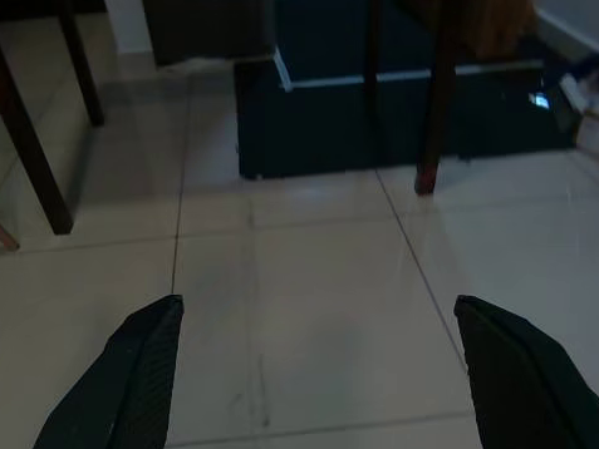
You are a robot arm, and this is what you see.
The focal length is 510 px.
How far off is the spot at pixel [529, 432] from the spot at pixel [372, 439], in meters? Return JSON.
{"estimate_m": 0.77}
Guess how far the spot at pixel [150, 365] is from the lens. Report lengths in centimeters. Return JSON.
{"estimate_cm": 8}
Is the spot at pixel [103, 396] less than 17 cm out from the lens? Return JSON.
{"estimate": true}
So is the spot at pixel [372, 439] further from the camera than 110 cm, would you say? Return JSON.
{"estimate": false}
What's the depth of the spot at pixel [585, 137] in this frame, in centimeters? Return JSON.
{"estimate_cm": 137}
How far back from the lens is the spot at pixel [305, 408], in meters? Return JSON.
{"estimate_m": 0.83}
